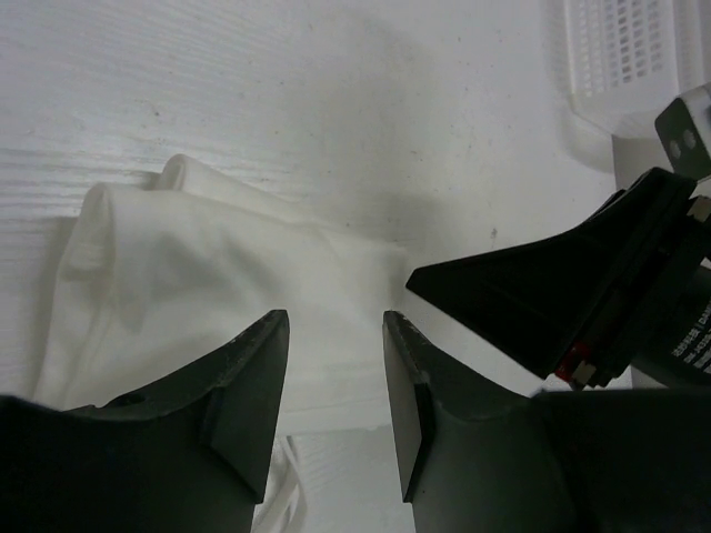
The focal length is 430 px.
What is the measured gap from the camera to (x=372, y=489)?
254 mm

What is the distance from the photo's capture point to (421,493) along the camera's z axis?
84 mm

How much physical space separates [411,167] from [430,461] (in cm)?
24.5

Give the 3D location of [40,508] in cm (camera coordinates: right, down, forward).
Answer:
(-2.8, 2.1, 3.9)

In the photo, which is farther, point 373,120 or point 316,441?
point 373,120

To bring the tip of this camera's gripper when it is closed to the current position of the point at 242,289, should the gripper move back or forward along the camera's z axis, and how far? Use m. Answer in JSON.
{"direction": "forward", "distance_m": 0.026}

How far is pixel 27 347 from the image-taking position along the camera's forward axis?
0.145 metres

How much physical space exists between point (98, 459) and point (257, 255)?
0.433ft

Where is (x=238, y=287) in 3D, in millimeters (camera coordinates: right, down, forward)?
(-44, 6, 173)

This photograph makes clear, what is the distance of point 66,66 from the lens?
6.17 inches

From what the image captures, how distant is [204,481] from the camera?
0.071 metres

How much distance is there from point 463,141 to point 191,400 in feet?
1.048

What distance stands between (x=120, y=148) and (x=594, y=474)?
0.184 metres

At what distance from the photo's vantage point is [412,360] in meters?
0.098

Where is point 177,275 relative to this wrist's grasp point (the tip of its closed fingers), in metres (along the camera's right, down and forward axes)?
(-0.057, -0.015, 0.006)

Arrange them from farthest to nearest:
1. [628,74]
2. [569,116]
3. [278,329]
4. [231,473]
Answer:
[569,116], [628,74], [278,329], [231,473]

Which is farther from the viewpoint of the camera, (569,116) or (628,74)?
(569,116)

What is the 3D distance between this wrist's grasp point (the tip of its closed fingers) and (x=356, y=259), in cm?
9.4

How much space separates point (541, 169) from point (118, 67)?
1.319ft

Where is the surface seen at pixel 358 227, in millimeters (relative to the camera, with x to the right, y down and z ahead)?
(6, -27, 255)

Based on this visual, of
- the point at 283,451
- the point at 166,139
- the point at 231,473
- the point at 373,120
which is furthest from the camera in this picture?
the point at 373,120

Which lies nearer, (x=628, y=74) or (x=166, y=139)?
(x=166, y=139)

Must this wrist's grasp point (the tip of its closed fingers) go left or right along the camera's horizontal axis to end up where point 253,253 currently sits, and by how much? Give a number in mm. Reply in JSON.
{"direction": "left", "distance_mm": 33}

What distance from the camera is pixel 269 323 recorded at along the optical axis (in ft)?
0.432

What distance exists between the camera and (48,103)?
152mm

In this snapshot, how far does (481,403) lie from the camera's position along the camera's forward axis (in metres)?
0.070

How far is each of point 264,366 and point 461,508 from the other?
69 millimetres
